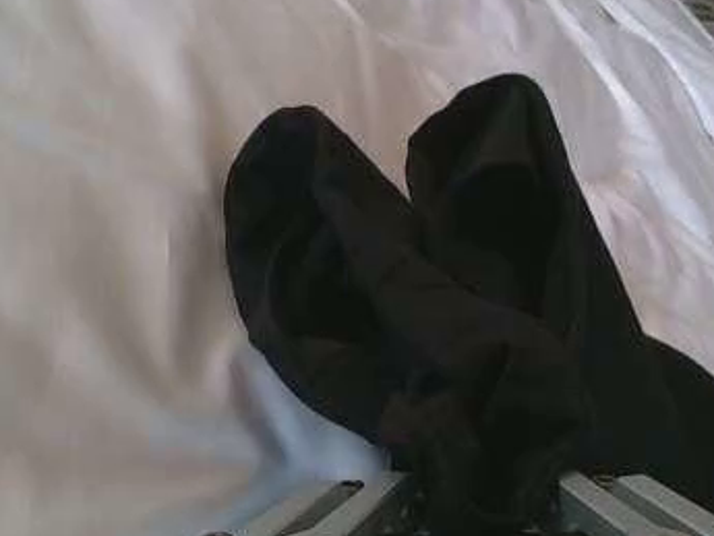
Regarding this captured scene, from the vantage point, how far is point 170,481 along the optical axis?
0.193 m

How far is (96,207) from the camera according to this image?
0.741 ft

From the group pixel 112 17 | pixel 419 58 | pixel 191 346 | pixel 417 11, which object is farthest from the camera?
pixel 417 11

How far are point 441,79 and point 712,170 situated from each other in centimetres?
45.4

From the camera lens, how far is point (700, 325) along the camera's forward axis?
1.702 ft

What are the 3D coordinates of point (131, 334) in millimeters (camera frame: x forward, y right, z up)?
(210, -56, -17)

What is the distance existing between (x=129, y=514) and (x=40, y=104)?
0.391 ft

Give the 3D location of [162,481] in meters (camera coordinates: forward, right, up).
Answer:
(0.192, -0.044, -0.049)

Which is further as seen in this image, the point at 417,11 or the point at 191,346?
the point at 417,11

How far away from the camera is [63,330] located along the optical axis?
19.8cm

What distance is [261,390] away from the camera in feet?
0.743

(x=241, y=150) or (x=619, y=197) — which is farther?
(x=619, y=197)

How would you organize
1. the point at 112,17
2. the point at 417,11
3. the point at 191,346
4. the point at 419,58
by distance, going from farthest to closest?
the point at 417,11 > the point at 419,58 > the point at 112,17 > the point at 191,346

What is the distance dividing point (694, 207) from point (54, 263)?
0.601m

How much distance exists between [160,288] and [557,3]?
805 mm

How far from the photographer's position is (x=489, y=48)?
582 millimetres

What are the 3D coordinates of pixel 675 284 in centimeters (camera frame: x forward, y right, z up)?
(54.0, 21.7, -1.1)

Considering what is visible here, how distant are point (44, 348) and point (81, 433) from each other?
2.2 centimetres

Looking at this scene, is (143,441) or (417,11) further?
(417,11)

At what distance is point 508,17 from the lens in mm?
636

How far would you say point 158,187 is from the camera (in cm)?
24.6

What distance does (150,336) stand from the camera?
21.3 cm
